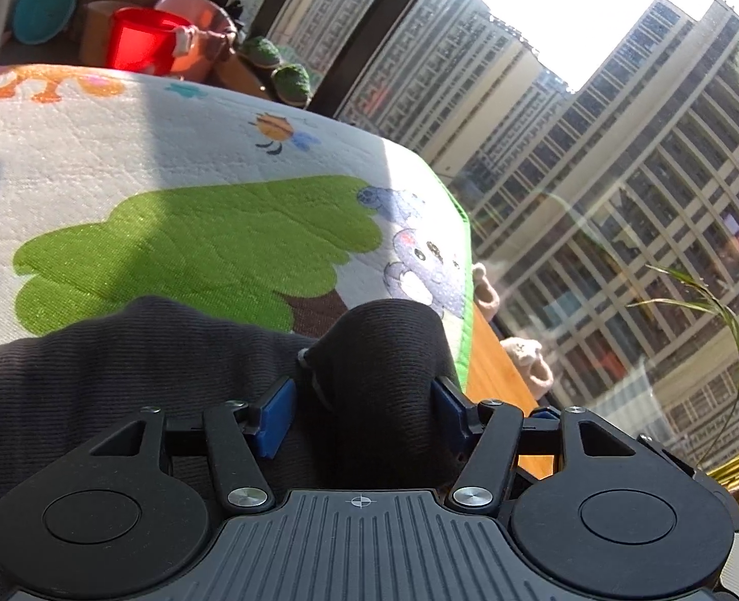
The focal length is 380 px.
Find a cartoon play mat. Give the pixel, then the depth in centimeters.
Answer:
(195,171), 23.5 centimeters

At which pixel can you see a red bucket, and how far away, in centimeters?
(144, 46), 90.8 centimeters

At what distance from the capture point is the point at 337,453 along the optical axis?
0.145m

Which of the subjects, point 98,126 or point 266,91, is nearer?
point 98,126

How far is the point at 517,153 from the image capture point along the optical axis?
876 millimetres

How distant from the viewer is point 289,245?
24.4 cm

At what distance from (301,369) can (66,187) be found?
17.6cm

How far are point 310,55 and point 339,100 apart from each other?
12.81 inches

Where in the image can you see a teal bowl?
(44, 7)

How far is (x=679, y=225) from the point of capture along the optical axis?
2.223 feet

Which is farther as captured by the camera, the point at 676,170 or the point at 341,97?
the point at 341,97

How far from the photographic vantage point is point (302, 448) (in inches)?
5.53

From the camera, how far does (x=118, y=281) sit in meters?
0.159

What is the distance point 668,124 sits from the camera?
62.8 cm

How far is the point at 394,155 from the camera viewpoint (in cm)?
44.1

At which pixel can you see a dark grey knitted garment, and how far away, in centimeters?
[118,360], 11.3 centimeters

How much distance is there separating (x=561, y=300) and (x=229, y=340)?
36.22 inches

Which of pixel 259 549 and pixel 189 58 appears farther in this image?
pixel 189 58

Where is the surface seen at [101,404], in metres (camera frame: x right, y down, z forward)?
(-0.088, 0.035, 0.101)

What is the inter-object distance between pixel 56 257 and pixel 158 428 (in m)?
0.131

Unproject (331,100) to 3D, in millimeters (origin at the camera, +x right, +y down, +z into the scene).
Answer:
(-119, -637, 1104)
